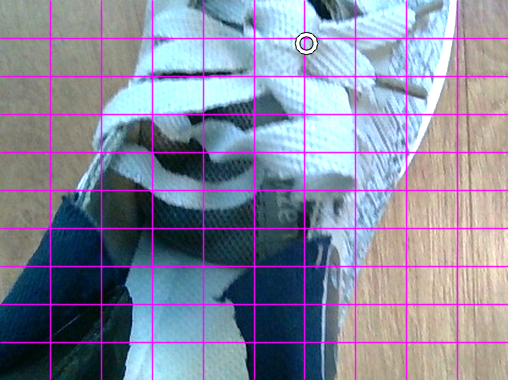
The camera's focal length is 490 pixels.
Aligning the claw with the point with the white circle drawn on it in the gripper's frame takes zero inches to the left and two inches up.
